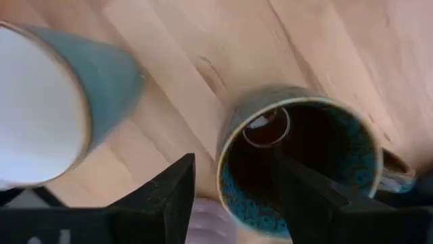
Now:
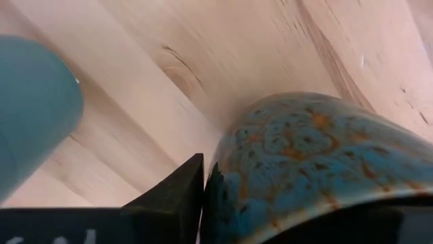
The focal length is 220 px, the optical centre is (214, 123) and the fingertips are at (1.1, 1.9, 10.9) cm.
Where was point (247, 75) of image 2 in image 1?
[253, 78]
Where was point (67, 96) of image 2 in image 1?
[132, 86]
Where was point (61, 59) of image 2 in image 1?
[134, 61]
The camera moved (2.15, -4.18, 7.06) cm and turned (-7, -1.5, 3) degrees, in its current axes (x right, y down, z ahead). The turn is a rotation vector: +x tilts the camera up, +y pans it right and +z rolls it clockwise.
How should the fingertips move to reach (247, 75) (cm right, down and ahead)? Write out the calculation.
Match in image 1: (253, 78)
Lens distortion: small
Corrected for the turn = (253, 78) rotated by (7, 1.5, -3) degrees = (257, 47)
Parallax in y = 47 - 75 = -28 px
Pixels from centre = 47 - 123 = -76 px
Depth = (focal length * move down - pixels from centre * move ahead) / parallax = (220 * (-4.18) - (-76) * 7.06) / (-28) = (-919.6 - (-536.56)) / (-28) = -383.04 / (-28) = 13.7 cm
Right of the camera = (x - centre x) * depth / focal length = (247 - 214) * 13.7 / 220 = 2.1 cm
Down from the camera = (y - centre y) * depth / focal length = (75 - 123) * 13.7 / 220 = -3.0 cm
From the fingertips = (right, down, depth) - fingertips = (2.1, -3.0, 13.7) - (1.1, 1.9, 10.9) = (1.0, -4.9, 2.8) cm
Is that point where the fingertips would close? no
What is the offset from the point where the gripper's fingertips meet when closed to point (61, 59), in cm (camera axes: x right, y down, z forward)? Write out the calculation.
Match in image 1: (134, 61)
Lens distortion: small
Corrected for the turn = (134, 61) rotated by (7, 1.5, -3) degrees = (133, 36)
Parallax in x = 133 - 61 = 72 px
Pixels from centre = 133 - 214 = -81 px
Depth = (focal length * move right - pixels from centre * move ahead) / parallax = (220 * 2.15 - (-81) * 7.06) / 72 = (473 - (-571.86)) / 72 = 1044.86 / 72 = 14.5 cm
Right of the camera = (x - centre x) * depth / focal length = (61 - 214) * 14.5 / 220 = -10.1 cm
Down from the camera = (y - centre y) * depth / focal length = (59 - 123) * 14.5 / 220 = -4.2 cm
From the fingertips = (right, down, depth) - fingertips = (-10.1, -4.2, 14.5) - (1.1, 1.9, 10.9) = (-11.2, -6.1, 3.6) cm
Is that point where the fingertips would close? no
